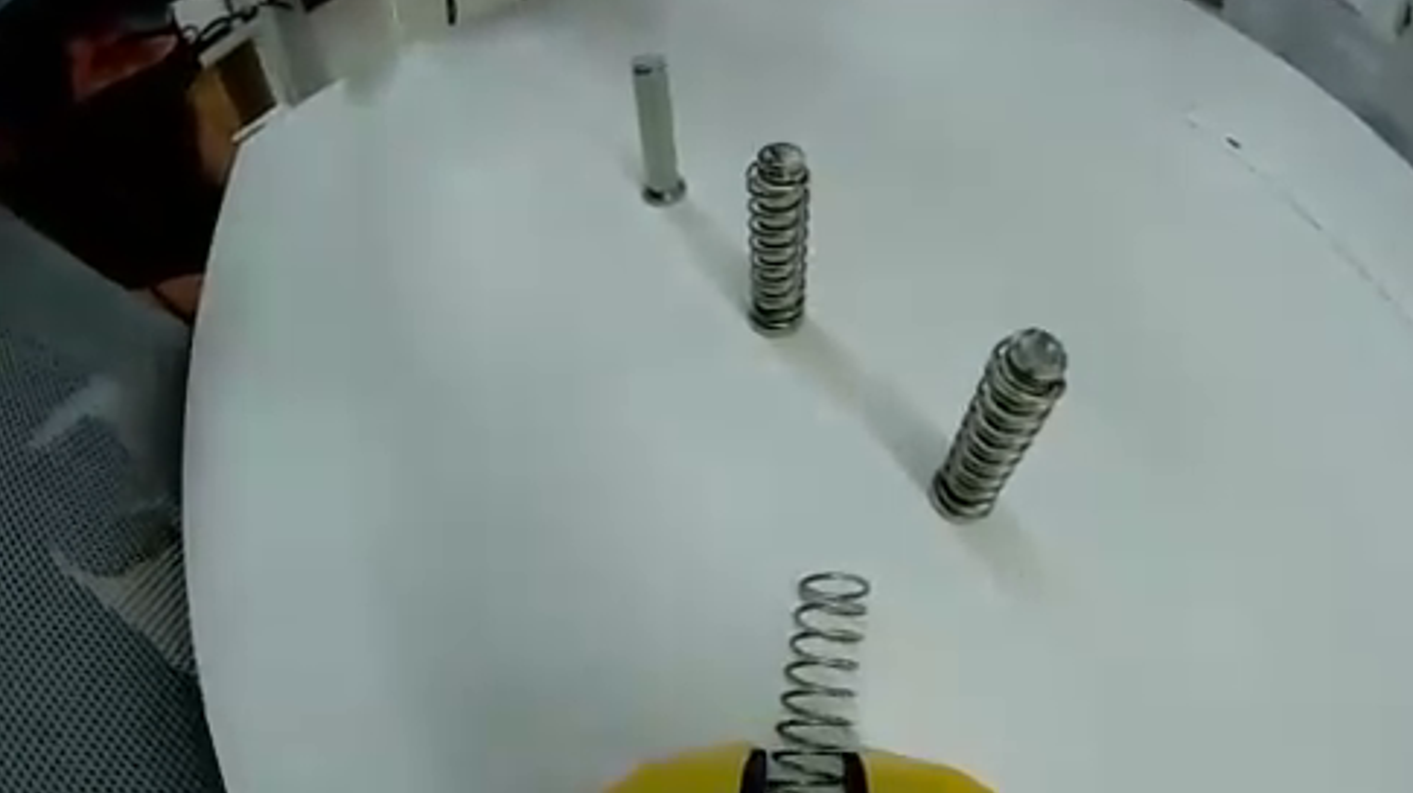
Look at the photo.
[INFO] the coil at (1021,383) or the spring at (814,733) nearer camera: coil
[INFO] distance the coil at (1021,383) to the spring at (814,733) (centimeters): 8
